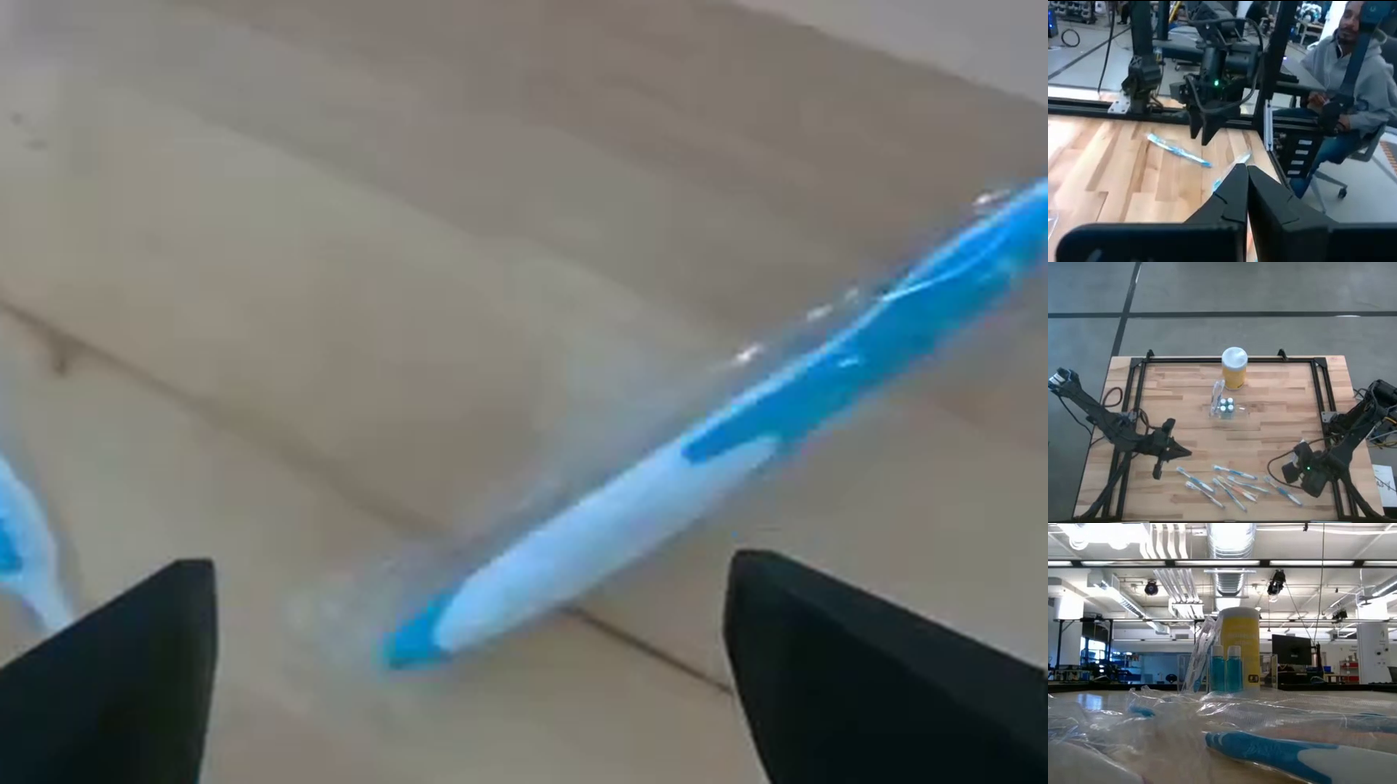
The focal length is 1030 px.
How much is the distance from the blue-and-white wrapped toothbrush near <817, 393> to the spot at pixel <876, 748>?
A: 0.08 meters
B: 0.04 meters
A
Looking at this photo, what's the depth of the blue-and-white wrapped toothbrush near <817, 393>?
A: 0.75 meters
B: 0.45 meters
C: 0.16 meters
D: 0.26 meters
C
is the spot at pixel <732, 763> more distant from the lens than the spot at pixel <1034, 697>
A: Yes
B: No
A
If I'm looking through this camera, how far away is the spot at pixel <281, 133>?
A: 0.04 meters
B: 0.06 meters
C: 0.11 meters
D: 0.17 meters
D
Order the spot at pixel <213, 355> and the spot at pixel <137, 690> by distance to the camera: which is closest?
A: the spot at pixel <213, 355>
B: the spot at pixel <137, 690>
B
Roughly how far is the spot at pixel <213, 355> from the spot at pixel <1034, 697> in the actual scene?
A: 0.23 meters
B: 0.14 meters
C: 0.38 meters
B
